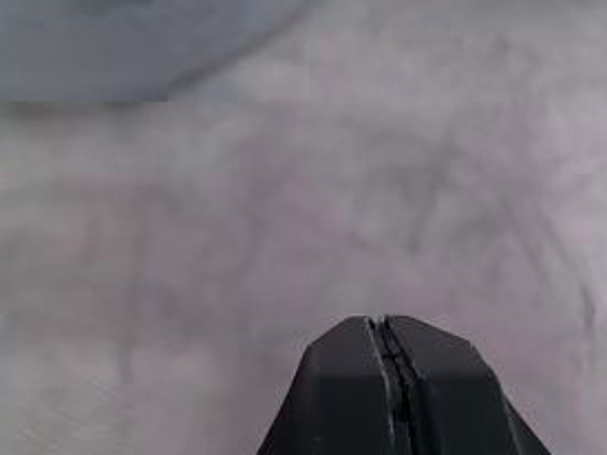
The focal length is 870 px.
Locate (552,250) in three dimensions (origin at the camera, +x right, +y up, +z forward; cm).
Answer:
(3.9, -0.4, 13.8)

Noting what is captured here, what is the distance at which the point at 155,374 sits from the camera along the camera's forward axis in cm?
11.6

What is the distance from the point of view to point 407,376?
78mm

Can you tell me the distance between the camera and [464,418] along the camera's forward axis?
0.072m

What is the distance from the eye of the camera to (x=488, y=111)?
0.148 meters

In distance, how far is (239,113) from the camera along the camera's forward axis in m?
0.137

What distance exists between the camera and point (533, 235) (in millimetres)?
139

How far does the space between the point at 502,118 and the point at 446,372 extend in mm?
80

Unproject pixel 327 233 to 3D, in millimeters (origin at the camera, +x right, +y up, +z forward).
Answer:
(3, -1, 131)

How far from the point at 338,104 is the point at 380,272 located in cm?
3.0

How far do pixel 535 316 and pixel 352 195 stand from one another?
1.31 inches

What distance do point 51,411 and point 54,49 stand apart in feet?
0.172

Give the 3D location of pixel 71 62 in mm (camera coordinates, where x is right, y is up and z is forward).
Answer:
(-34, 24, 129)

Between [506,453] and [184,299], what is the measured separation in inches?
2.45

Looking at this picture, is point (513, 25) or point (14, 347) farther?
point (513, 25)

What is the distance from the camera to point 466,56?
0.152m

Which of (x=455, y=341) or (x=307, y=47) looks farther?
(x=307, y=47)

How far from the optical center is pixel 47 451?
10.9cm

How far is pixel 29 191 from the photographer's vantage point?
0.408ft

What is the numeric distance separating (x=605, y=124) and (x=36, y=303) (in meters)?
0.098
